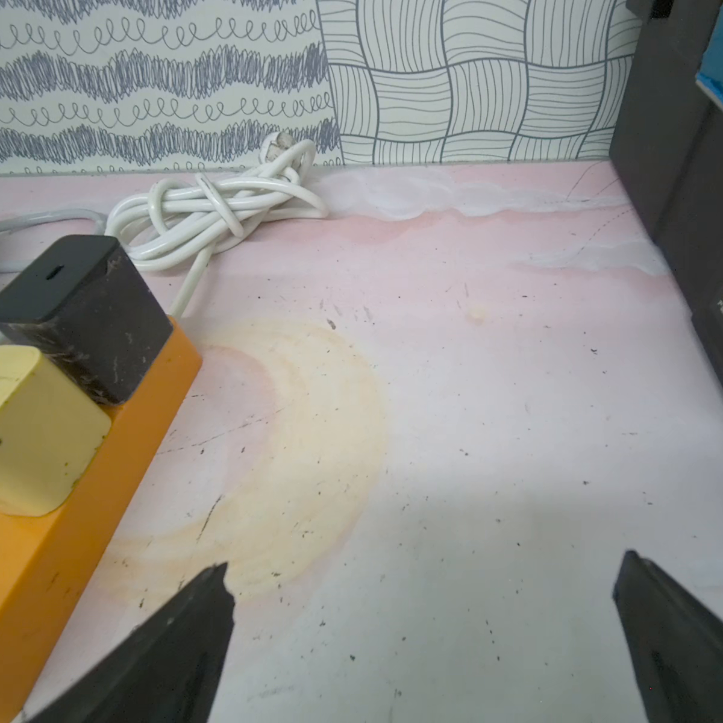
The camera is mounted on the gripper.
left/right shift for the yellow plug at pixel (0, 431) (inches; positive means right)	-5.4
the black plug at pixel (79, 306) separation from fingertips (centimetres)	16.1
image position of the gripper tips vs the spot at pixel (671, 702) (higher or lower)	higher
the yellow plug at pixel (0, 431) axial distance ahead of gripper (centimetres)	4.4
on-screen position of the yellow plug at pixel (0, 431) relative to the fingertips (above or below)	above
